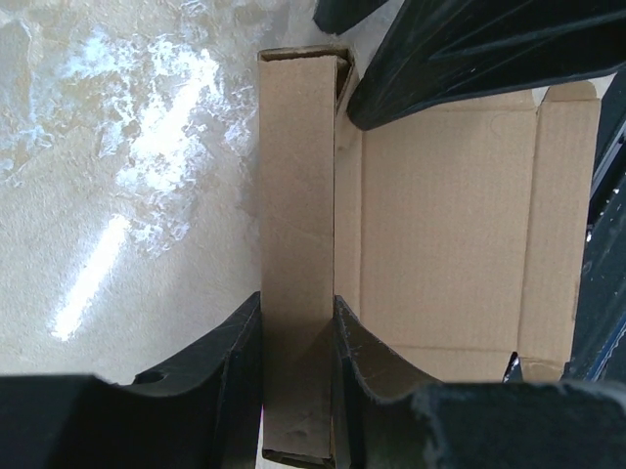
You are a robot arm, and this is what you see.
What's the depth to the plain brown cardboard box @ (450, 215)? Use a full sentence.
From the lens, the plain brown cardboard box @ (450, 215) is about 189 millimetres away.

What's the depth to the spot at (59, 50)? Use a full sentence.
From the lens, the spot at (59, 50) is about 155 millimetres away.

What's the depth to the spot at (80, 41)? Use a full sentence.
From the lens, the spot at (80, 41) is about 156 millimetres away.

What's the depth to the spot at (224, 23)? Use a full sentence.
From the lens, the spot at (224, 23) is about 169 millimetres away.

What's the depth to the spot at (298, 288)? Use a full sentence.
From the lens, the spot at (298, 288) is about 115 millimetres away.

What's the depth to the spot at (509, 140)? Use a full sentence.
From the lens, the spot at (509, 140) is about 181 millimetres away.

